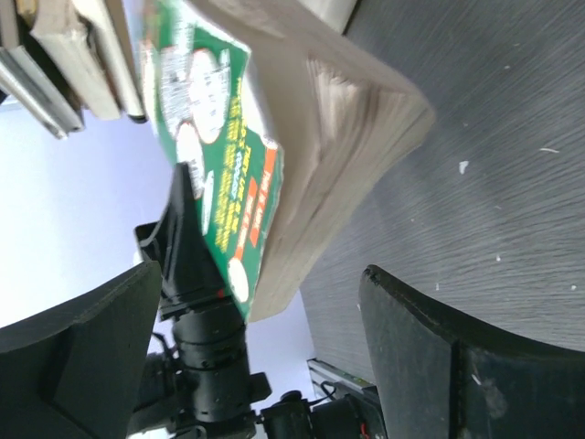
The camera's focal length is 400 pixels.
The direct distance between the surface at (x=266, y=297) and the surface at (x=342, y=166) works out to 7.9 cm.
The camera sees the surface at (x=375, y=229) at a depth of 41.5 cm.
The surface at (x=400, y=22) lies at roughly 29.9 cm from the camera.
